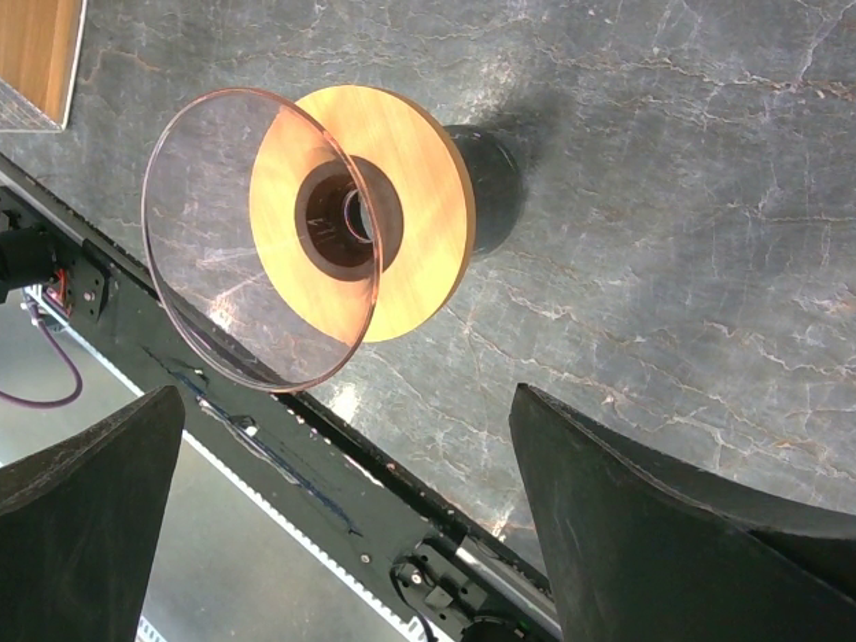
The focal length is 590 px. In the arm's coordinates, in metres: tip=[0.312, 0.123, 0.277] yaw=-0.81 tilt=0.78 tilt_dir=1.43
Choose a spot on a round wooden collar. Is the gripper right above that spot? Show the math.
Round wooden collar: at (397, 144)
Where the gripper would land: (574, 249)
Offset right in the image: about -0.050 m
Offset up in the image: about 0.062 m
Image right, in the arm's axes = (cos(yaw), sin(yaw)) = (cos(-0.81), sin(-0.81)) = (0.689, -0.724)
Image up, in the arm's axes = (-sin(yaw), cos(yaw)) = (0.724, 0.689)
Move = offset right * image right + offset up * image up = -0.050 * (0.689, -0.724) + 0.062 * (0.724, 0.689) = (0.010, 0.079) m
Goal = tip + move = (0.312, 0.123) + (0.010, 0.079) = (0.322, 0.202) m
Length of the move = sqrt(0.010^2 + 0.079^2) = 0.080 m
Lined up (within 0.02 m)? 0.080 >= 0.02, so no
